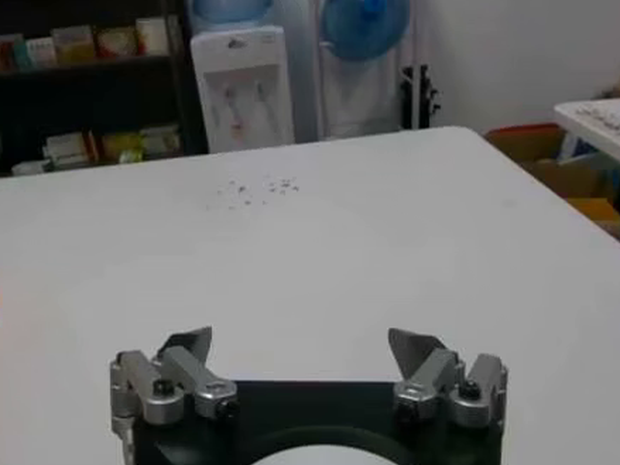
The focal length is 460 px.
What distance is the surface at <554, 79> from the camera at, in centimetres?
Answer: 195.2 centimetres.
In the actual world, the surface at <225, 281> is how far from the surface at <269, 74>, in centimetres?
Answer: 120.7 centimetres.
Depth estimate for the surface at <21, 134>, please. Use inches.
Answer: 71.3 inches.
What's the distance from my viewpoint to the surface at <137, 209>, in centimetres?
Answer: 55.3 centimetres.
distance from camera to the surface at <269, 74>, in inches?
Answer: 58.1 inches.
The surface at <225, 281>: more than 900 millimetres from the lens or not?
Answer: No.
